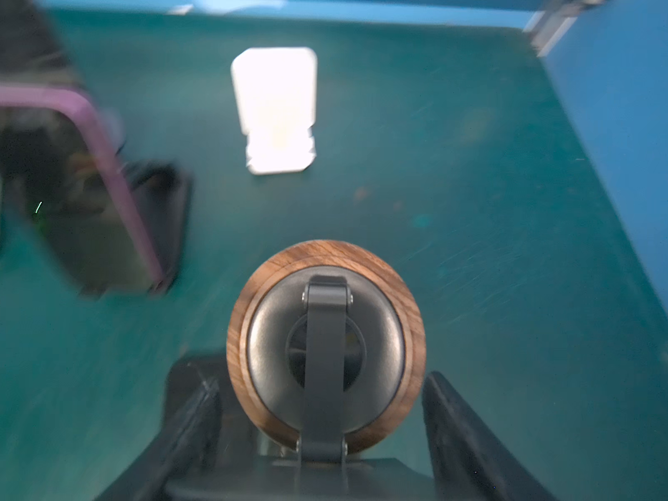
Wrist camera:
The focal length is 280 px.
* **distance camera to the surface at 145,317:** 240 mm
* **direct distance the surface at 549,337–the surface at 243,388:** 288 mm
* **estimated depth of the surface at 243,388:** 131 mm
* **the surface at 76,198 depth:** 174 mm
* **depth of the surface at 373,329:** 128 mm
